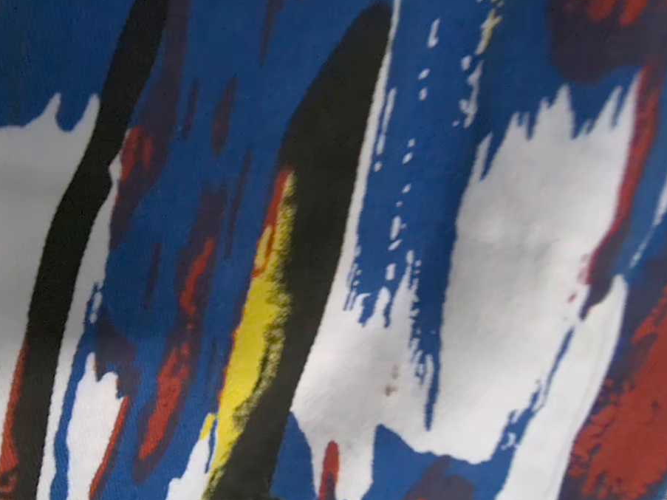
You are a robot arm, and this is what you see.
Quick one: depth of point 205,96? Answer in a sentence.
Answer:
The depth of point 205,96 is 11.7 cm.
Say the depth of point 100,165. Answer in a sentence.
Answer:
The camera's distance to point 100,165 comes out to 11.9 cm.
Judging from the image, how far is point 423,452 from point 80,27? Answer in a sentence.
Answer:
A straight line from point 423,452 to point 80,27 would be 15.5 cm long.
